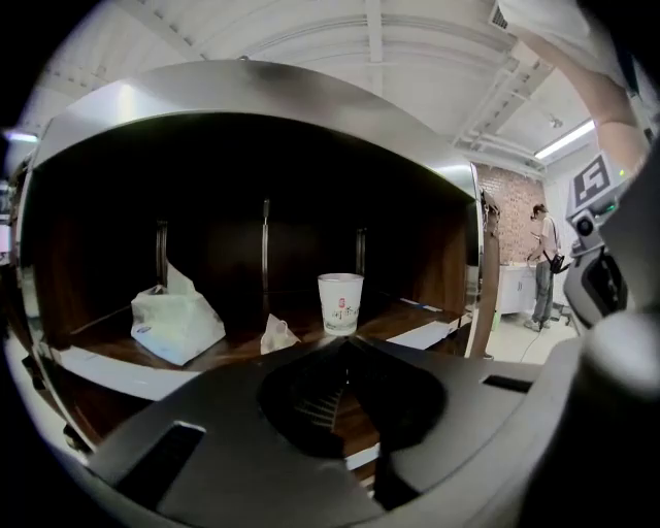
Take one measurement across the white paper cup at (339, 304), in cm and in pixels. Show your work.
Real span ≈ 5.3 cm
Endpoints: (321, 304), (359, 304)
Apparent span = 359 − 321 = 38 px
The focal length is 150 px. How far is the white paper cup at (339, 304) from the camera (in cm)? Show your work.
Distance from the camera = focal length × real span / apparent span = 150 × 5.3 / 38 = 20.9 cm
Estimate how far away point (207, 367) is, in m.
0.128
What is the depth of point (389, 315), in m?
0.263
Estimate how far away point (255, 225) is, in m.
0.430
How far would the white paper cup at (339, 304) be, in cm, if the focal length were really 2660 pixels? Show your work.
Distance from the camera = focal length × real span / apparent span = 2660 × 5.3 / 38 = 371.0 cm
